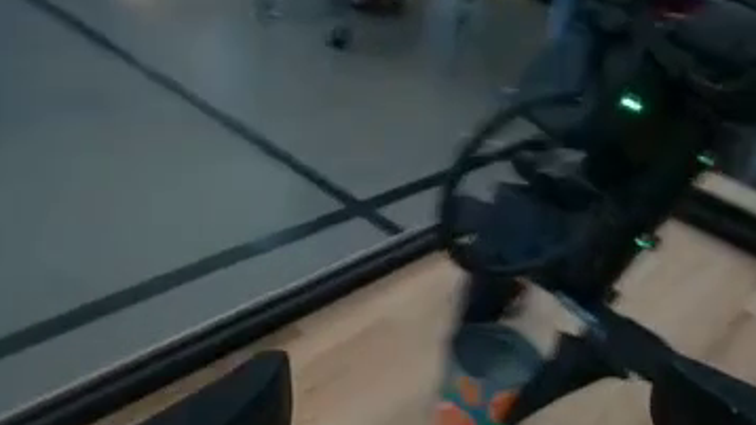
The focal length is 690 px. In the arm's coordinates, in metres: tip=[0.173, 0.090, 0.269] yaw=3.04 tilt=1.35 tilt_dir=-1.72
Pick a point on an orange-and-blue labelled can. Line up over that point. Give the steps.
Orange-and-blue labelled can: at (495, 362)
Going straight down, the gripper lands: below the image
Gap right in the image ≈ 0.078 m
Gap up in the image ≈ 0.258 m
Image right, in the arm's axes = (cos(yaw), sin(yaw)) = (cos(3.04), sin(3.04)) = (-0.995, 0.101)
Image up, in the arm's axes = (-sin(yaw), cos(yaw)) = (-0.101, -0.995)
Move = gap right × image right + gap up × image up = 0.078 × (-0.995, 0.101) + 0.258 × (-0.101, -0.995) = (-0.104, -0.249) m
Target = tip + move = (0.173, 0.090) + (-0.104, -0.249) = (0.069, -0.159) m
Length of the move = √((-0.104)² + (-0.249)²) = 0.270 m
Lined up already (within 0.02 m)? 0.270 ≥ 0.02, so no
